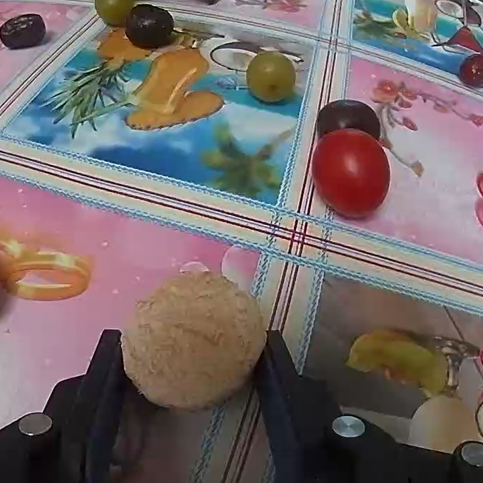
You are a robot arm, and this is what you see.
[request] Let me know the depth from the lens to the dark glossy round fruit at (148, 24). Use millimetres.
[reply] 212 mm
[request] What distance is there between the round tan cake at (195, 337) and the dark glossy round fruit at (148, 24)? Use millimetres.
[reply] 174 mm
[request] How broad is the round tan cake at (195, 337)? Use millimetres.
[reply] 36 mm
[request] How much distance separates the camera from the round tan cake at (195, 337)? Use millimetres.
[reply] 101 mm
